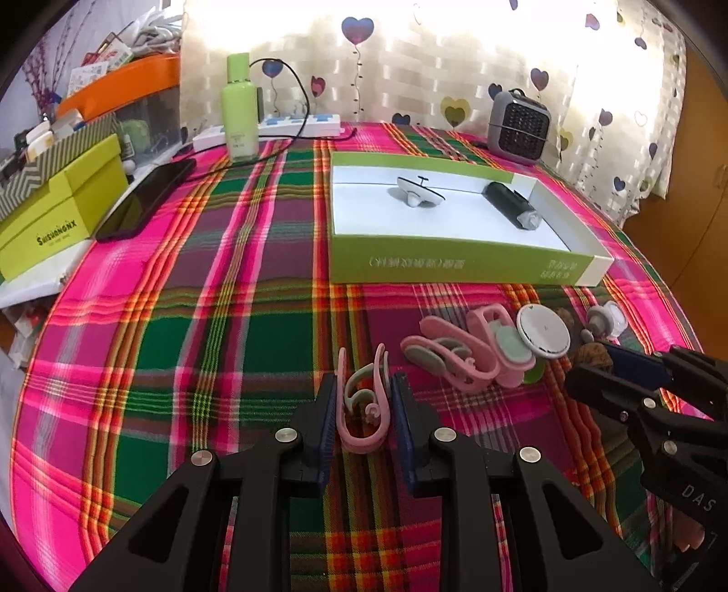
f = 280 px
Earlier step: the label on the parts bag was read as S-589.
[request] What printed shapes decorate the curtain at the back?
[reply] Hearts
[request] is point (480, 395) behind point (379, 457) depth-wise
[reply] yes
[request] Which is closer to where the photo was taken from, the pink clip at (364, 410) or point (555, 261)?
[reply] the pink clip at (364, 410)
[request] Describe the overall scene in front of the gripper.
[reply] A table covered with a bright plaid cloth holds a white and green open box with a couple of small items in it, and a pile of small objects in front of it. A phone, a green bottle and a power strip sit towards the back left, near a pale curtain. In the foreground, a black gripper holds a small pink item.
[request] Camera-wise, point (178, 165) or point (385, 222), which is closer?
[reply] point (385, 222)
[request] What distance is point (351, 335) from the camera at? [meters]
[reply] 0.148 m
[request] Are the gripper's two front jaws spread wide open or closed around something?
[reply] They are closed around a small pink object.
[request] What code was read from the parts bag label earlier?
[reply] S-589
